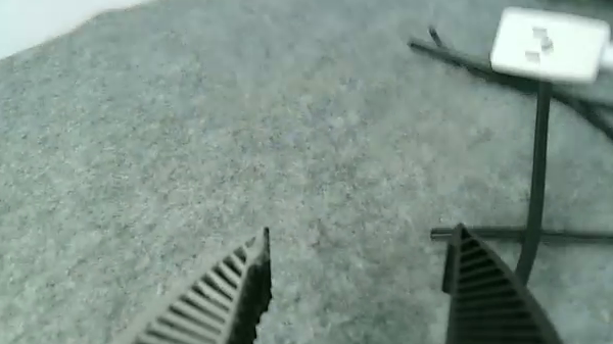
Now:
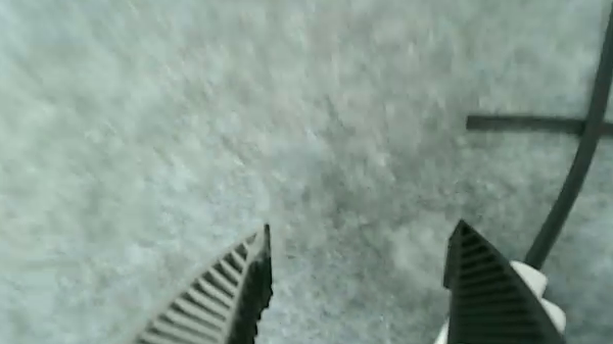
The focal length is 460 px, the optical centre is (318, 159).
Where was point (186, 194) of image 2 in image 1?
hidden
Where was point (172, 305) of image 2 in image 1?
on the gripper
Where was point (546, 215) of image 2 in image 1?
hidden
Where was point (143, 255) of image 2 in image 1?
out of view
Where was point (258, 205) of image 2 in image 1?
hidden
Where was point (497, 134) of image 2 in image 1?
hidden
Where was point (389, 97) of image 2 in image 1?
[370, 219]
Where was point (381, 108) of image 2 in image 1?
[364, 228]
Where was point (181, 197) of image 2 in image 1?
hidden
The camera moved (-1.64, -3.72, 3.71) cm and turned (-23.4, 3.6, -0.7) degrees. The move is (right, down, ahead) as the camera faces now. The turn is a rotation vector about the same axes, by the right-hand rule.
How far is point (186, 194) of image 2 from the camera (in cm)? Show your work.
In image 1: hidden, so can't triangulate
Depth by eye ≈ 18.7 cm
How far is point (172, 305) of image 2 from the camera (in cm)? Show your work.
In image 1: it moves with the camera, so can't triangulate
Depth by eye ≈ 9.4 cm
